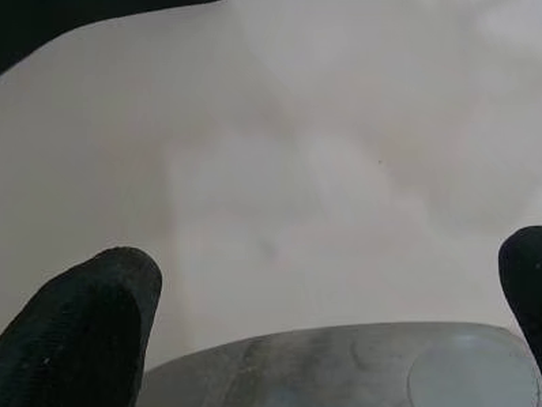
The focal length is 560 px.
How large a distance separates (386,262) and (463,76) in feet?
0.607

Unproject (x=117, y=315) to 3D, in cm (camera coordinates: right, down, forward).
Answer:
(-2.3, 1.6, 8.2)

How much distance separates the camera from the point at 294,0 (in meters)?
0.325

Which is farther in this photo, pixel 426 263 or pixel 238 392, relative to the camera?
pixel 426 263

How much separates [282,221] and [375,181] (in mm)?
87

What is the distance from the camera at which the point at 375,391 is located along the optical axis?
0.221 metres

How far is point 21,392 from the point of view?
63 mm

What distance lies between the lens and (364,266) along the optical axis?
1.574 feet

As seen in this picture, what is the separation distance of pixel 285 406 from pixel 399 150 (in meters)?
0.217

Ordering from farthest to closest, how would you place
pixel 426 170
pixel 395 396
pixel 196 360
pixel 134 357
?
pixel 426 170
pixel 196 360
pixel 395 396
pixel 134 357

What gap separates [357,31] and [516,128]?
0.431 ft

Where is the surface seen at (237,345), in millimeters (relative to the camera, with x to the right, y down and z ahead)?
(-18, 75, 294)

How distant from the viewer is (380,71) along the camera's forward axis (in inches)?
13.84

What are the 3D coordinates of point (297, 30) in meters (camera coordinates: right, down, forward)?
(0.016, -0.106, 0.339)

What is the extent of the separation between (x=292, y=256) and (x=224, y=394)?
0.228m

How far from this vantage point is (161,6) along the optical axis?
0.333 meters

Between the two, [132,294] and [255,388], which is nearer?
[132,294]

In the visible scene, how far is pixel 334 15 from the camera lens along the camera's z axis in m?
0.329

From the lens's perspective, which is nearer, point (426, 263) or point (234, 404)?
point (234, 404)

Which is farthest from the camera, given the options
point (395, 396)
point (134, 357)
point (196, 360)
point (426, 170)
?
point (426, 170)

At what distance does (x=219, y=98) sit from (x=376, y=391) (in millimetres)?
233

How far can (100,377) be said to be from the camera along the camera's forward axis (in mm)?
75

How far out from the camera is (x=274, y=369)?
0.255 meters
